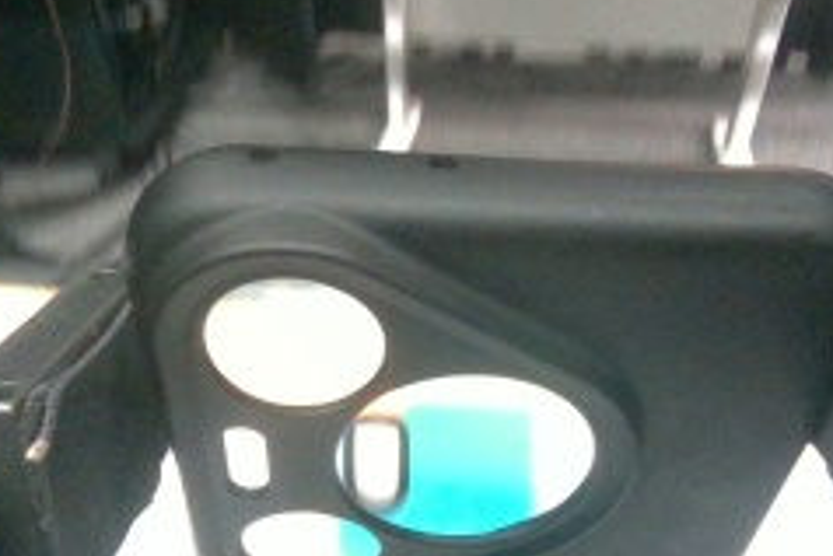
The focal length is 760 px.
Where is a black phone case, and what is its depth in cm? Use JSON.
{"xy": [670, 295], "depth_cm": 7.5}
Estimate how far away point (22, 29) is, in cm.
131.5
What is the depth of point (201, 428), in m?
0.083
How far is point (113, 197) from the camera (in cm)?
161.3
